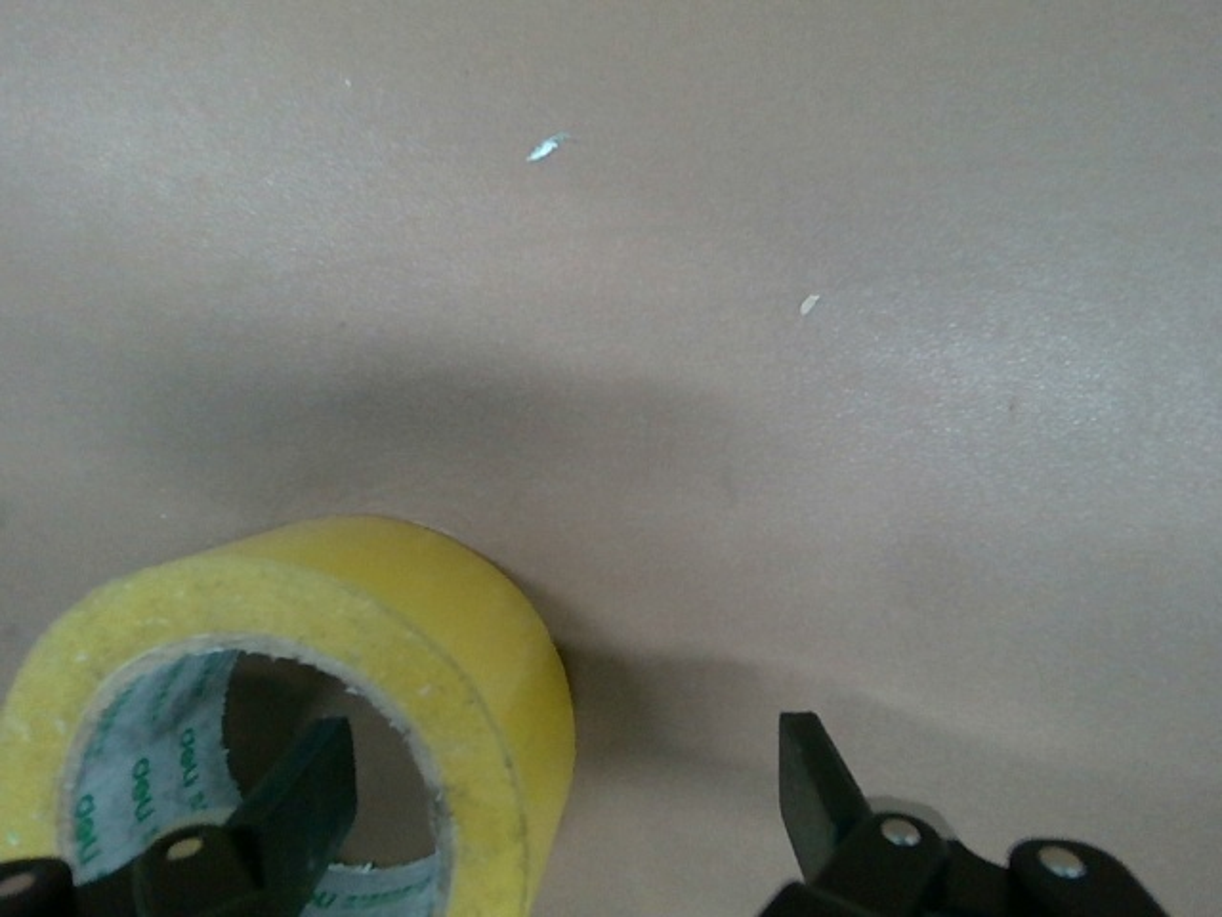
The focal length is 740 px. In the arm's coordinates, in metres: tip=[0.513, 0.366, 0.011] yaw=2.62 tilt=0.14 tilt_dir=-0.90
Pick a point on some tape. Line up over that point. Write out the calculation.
Tape: pixel (111, 736)
Where the gripper would land: (566, 730)
Offset right in the image ≈ -0.089 m
Offset up in the image ≈ 0.006 m
Image right, in the arm's axes = (cos(yaw), sin(yaw)) = (cos(2.62), sin(2.62)) = (-0.867, 0.498)
Image up, in the arm's axes = (-sin(yaw), cos(yaw)) = (-0.498, -0.867)
Move = offset right × image right + offset up × image up = -0.089 × (-0.867, 0.498) + 0.006 × (-0.498, -0.867) = (0.074, -0.050) m
Goal = tip + move = (0.513, 0.366) + (0.074, -0.050) = (0.587, 0.316) m
Length of the move = √(0.074² + (-0.050)²) = 0.089 m
Already lined up (within 0.02 m)? 0.089 ≥ 0.02, so no
